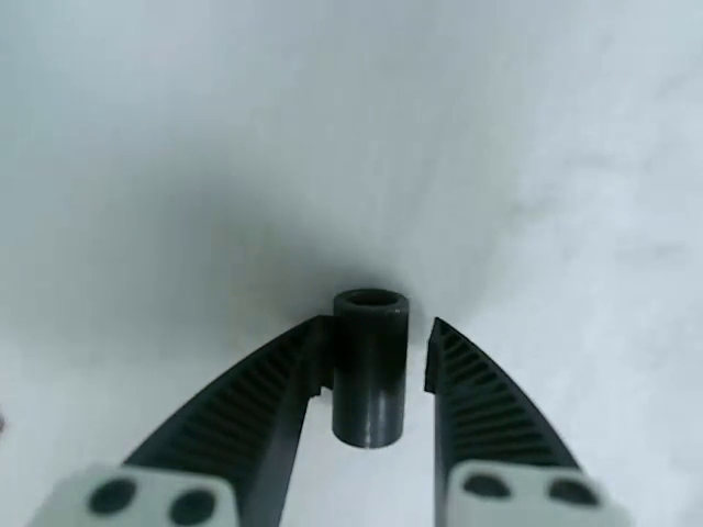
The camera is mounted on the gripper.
Relative to the camera, is the spot at (222, 121) farther off than the spot at (514, 452)?
Yes.
how far is it the spot at (430, 86) to the spot at (307, 70)
[centimeters]
3.1 cm.
Using depth, how far is the spot at (137, 471) from the spot at (222, 121)? [centimeters]
8.0 cm.
The spot at (422, 57) — depth? [centimeters]
12.1 cm.
